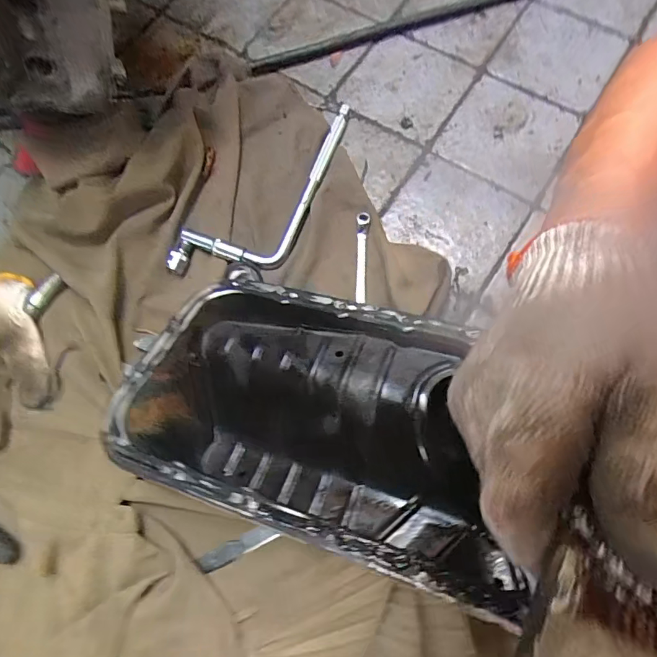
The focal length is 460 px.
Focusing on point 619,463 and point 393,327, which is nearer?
point 619,463

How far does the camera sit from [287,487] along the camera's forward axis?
0.41 m

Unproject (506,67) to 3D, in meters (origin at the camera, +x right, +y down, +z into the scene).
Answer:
(0.236, -0.347, 0.605)

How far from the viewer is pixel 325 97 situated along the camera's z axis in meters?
0.61

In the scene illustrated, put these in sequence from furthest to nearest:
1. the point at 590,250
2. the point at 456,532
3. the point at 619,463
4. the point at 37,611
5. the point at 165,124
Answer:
the point at 165,124 → the point at 37,611 → the point at 456,532 → the point at 590,250 → the point at 619,463

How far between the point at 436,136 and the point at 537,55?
175mm

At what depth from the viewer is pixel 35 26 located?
0.43 meters

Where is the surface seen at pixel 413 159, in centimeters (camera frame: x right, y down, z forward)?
(10.9, -21.7, 58.6)

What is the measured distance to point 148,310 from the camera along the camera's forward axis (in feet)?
1.72

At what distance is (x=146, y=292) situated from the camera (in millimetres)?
528

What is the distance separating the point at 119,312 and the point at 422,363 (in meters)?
0.34

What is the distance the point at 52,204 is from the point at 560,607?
1.974 ft

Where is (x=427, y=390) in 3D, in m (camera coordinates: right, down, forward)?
(0.085, 0.053, 0.391)

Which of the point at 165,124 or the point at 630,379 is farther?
the point at 165,124

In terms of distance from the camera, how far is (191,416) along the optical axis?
0.42 meters

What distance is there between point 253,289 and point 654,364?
0.35m

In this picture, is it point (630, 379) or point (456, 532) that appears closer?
point (630, 379)

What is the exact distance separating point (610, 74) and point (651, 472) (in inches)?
25.31

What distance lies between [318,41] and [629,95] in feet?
1.47

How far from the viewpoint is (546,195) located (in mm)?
564

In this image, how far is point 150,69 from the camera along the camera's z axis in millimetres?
576

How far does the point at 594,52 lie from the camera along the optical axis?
1.959ft

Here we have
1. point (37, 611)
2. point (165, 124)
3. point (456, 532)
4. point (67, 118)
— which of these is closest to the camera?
point (456, 532)
